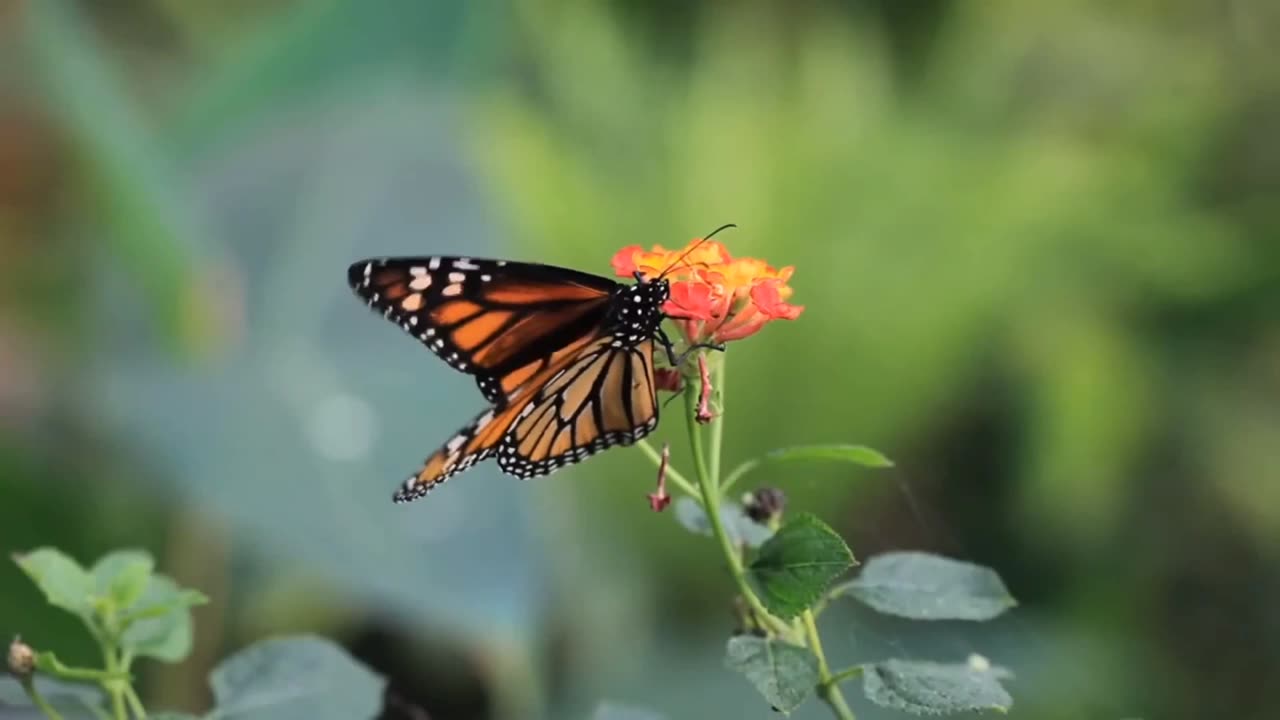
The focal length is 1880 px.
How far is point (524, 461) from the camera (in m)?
0.354
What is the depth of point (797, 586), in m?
0.279
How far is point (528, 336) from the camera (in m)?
0.357
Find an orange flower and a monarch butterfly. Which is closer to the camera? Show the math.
Orange flower: pixel (713, 288), depth ≈ 31.0 cm
Monarch butterfly: pixel (528, 356), depth ≈ 35.6 cm
Depths: 31.0 < 35.6
Closer to the camera: orange flower
